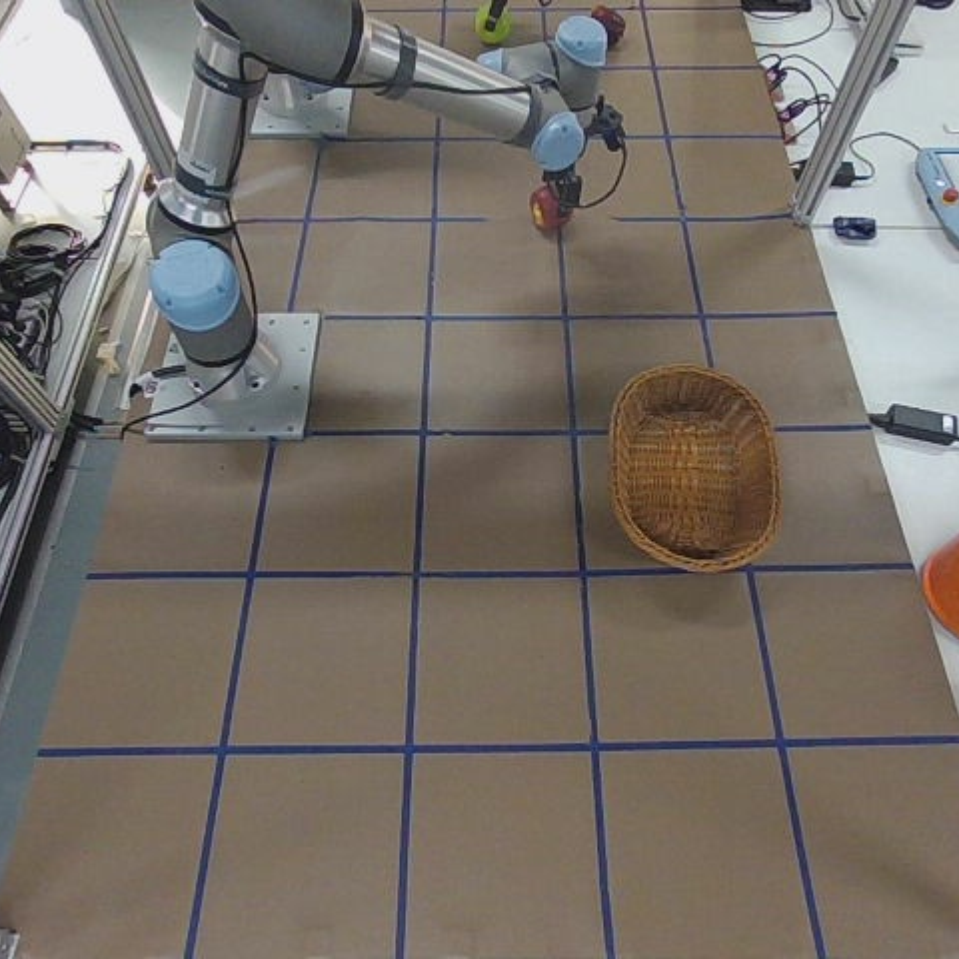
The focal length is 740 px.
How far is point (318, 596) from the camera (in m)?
1.05
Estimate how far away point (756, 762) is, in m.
0.93
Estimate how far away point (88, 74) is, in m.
1.25
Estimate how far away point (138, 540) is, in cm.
108.9
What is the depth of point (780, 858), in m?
0.88
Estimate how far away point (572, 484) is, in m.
1.13
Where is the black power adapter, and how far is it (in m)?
(898, 418), 1.264 m
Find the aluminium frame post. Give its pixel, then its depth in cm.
(882, 40), 110.0 cm
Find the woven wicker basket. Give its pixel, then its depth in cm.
(696, 468), 112.4 cm
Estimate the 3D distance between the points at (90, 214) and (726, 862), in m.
2.53
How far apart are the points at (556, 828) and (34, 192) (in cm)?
259.3
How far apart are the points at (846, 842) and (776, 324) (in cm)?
80.9
